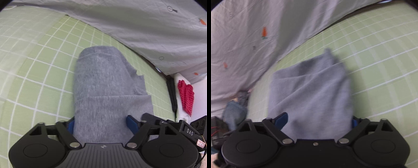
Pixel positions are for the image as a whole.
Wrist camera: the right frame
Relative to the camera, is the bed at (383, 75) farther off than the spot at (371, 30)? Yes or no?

no

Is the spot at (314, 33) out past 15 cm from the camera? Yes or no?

yes

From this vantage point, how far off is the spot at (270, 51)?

44.9 cm

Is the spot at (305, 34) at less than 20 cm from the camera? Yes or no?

no

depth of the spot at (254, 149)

4.0 cm

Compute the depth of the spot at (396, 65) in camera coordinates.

10.2 cm

